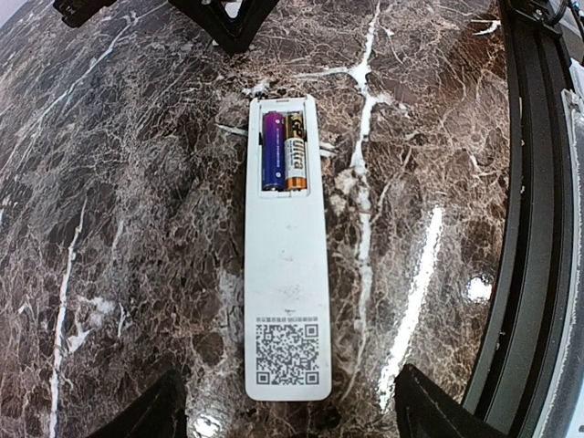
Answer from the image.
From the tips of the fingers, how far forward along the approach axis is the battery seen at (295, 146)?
roughly 8.9 centimeters
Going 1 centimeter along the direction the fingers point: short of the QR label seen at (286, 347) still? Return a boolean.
true
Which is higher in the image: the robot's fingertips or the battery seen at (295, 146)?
the battery seen at (295, 146)
